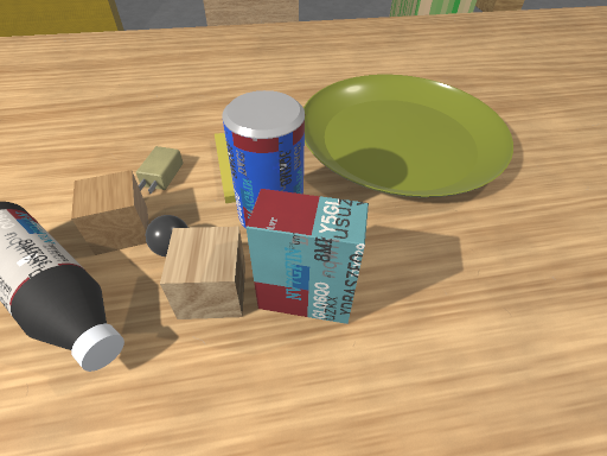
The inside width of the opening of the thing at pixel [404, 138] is 25.1 cm.
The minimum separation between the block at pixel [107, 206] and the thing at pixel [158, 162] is 1.2 cm.
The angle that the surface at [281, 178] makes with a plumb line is 0°.
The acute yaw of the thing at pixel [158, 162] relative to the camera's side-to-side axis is 78°.
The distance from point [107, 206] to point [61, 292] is 8.8 cm.
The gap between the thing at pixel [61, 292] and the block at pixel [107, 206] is 1.8 cm.
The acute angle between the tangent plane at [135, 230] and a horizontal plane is 90°.
